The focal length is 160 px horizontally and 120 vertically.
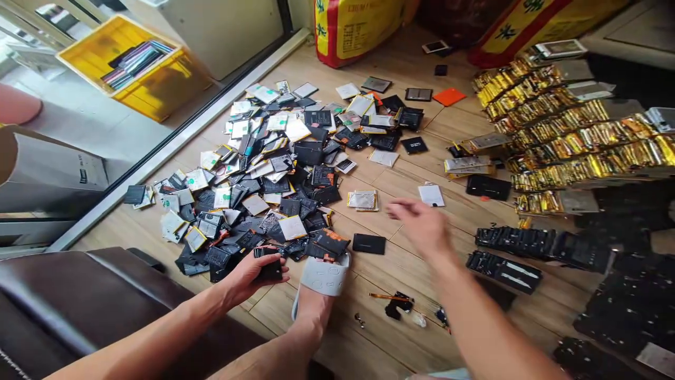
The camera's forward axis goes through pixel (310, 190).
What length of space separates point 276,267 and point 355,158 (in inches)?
18.16

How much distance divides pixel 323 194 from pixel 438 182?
34.9 cm

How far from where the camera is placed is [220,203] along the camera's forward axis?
53.4cm

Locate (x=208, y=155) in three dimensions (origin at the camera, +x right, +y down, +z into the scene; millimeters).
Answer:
(-369, -166, 595)

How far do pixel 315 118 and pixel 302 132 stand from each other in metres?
0.093

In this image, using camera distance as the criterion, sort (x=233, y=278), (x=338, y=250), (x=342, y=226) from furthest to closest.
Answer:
(x=342, y=226)
(x=338, y=250)
(x=233, y=278)

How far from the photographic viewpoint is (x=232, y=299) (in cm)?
28.4

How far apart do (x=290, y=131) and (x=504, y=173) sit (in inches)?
26.26

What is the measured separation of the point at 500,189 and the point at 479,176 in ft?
0.218

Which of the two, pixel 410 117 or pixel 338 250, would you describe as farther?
pixel 410 117

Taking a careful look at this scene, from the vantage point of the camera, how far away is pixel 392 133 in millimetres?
532

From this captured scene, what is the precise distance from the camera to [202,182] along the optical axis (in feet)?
1.857

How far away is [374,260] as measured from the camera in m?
0.468

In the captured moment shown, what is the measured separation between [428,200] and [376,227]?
0.187 metres

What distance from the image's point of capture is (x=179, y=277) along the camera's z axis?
527 millimetres

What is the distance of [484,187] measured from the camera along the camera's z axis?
481 millimetres

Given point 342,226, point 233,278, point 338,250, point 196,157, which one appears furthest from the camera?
point 196,157

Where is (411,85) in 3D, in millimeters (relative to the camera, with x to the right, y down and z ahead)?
(349, -479, 566)

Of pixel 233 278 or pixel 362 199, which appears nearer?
pixel 233 278

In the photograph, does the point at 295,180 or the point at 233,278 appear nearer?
the point at 233,278

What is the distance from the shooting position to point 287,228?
473 millimetres

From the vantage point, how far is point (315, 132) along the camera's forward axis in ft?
1.616

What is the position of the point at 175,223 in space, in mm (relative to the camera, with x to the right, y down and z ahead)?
(-446, 144, 545)
